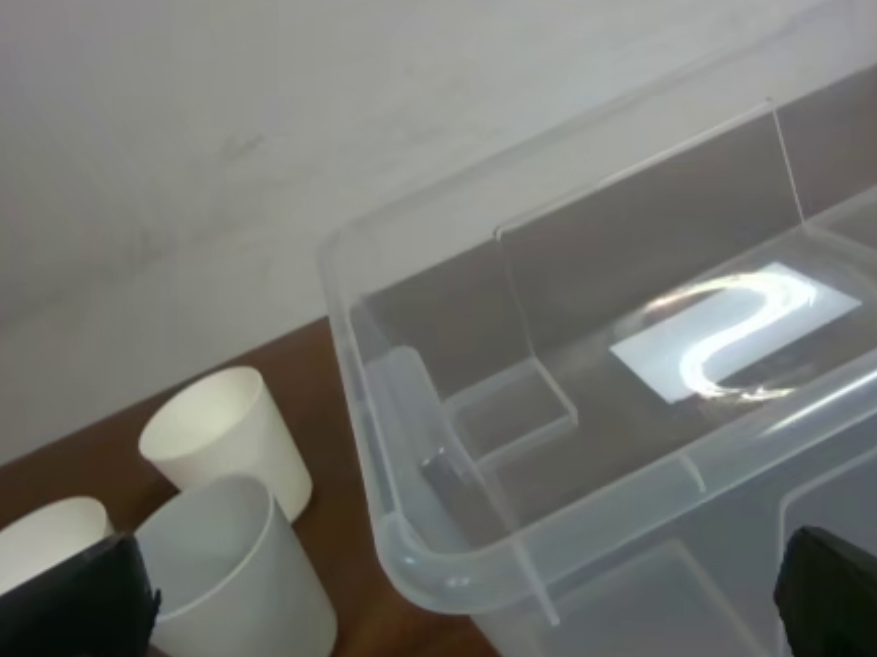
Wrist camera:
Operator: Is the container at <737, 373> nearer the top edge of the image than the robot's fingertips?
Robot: yes
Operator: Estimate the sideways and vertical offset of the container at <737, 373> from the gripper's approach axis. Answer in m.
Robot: 0.14 metres right, then 0.10 metres down
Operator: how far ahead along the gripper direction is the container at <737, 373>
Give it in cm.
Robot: 24 centimetres
